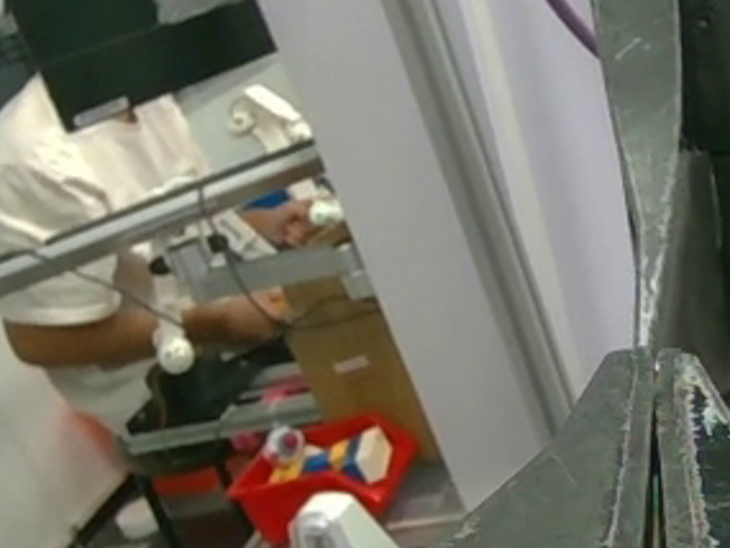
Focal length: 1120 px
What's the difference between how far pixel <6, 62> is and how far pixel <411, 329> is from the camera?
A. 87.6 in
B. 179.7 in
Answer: A
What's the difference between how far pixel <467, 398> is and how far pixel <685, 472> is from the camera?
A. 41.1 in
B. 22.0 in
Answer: A
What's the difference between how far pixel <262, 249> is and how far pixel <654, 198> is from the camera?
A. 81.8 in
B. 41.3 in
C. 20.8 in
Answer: B
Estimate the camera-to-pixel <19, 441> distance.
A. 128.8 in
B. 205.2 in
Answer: A
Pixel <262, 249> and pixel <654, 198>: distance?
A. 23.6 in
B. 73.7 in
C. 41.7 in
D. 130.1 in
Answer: C
